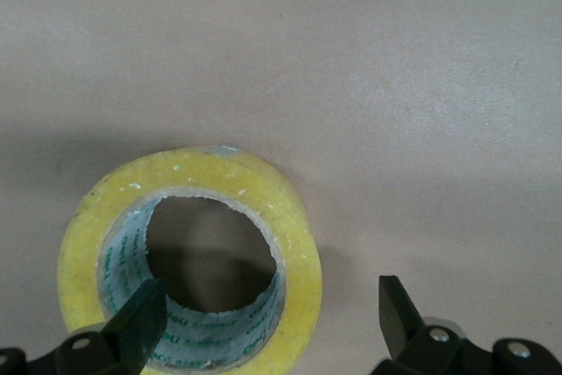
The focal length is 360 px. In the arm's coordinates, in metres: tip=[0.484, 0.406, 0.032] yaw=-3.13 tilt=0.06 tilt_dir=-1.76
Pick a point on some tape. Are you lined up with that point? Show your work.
Tape: pixel (296, 228)
Where the gripper would land: (273, 283)
Error right in the picture ≈ 0.011 m
Error up in the picture ≈ 0.030 m
Picture right, in the arm's axes = (cos(yaw), sin(yaw)) = (cos(-3.13), sin(-3.13)) = (-1.000, -0.012)
Picture up, in the arm's axes = (-sin(yaw), cos(yaw)) = (0.012, -1.000)
Move = error right × picture right + error up × picture up = 0.011 × (-1.000, -0.012) + 0.030 × (0.012, -1.000) = (-0.011, -0.030) m
New position = tip + move = (0.484, 0.406) + (-0.011, -0.030) = (0.473, 0.376) m
Length of the move = √((-0.011)² + (-0.030)²) = 0.032 m
Lined up (within 0.02 m)? 0.032 ≥ 0.02, so no
